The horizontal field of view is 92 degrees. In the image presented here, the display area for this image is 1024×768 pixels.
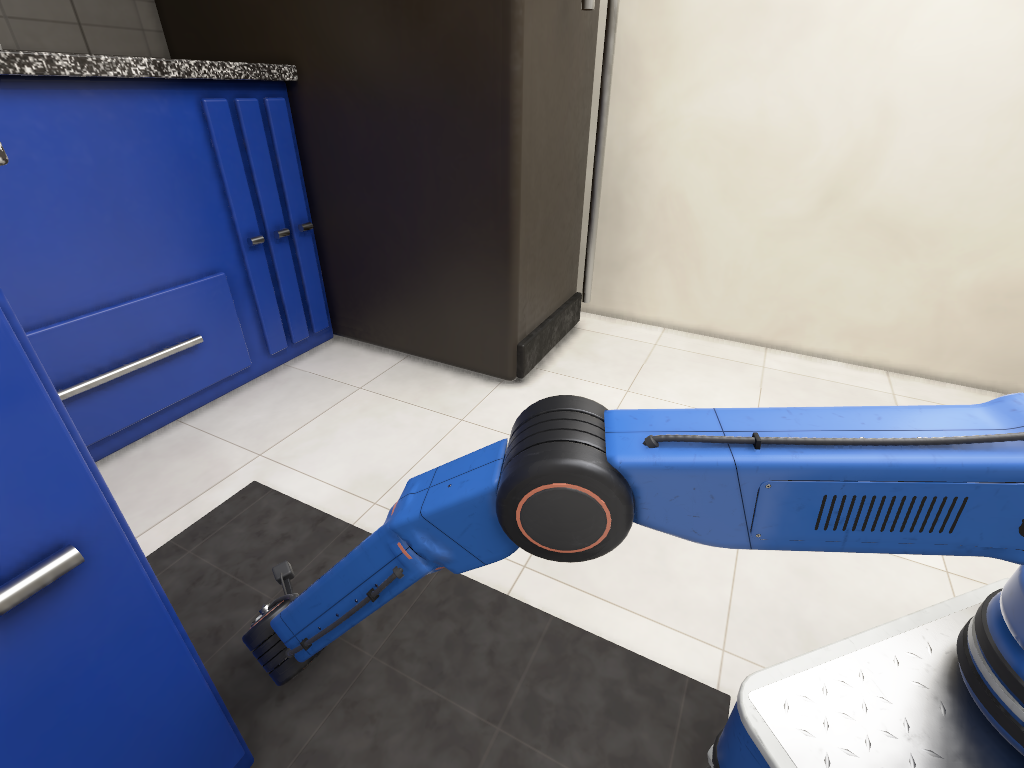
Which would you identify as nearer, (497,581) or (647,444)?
(647,444)

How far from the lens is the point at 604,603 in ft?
3.207

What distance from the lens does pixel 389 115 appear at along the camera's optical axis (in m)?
1.435

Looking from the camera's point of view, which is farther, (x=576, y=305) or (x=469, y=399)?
(x=576, y=305)

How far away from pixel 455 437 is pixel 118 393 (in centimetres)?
89.0

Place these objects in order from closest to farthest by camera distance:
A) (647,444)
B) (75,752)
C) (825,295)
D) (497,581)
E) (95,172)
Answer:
1. (647,444)
2. (75,752)
3. (497,581)
4. (95,172)
5. (825,295)

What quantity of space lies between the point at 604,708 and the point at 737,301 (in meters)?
1.584

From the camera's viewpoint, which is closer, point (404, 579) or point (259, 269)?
point (404, 579)

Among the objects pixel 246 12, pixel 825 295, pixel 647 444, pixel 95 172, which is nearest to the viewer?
pixel 647 444

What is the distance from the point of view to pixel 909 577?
1038mm

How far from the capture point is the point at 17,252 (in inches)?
42.44

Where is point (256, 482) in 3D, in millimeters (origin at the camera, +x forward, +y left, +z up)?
(1252, 643, -248)

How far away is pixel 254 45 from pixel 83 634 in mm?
1715

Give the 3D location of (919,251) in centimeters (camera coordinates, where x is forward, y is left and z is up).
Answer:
(160.7, -131.7, 42.8)

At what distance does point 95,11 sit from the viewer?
4.941 feet

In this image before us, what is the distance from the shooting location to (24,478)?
0.392 m

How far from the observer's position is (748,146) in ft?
5.535

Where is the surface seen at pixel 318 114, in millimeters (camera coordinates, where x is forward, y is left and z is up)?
(1543, 601, 836)

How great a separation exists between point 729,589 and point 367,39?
5.362 ft

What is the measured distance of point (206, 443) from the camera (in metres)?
1.398

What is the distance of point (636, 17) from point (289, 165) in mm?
1250

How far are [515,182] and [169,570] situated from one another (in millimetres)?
1227

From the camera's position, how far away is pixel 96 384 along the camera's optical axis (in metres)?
1.231
